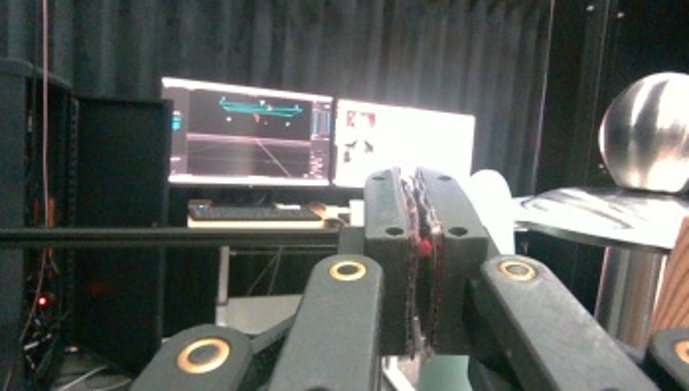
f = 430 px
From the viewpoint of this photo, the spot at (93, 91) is 169 cm away.
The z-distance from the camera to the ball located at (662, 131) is 12 cm.
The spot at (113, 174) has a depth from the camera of 154 cm.
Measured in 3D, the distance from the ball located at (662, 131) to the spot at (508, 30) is 248 cm.
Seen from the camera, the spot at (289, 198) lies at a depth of 164 cm.
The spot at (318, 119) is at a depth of 161 cm.
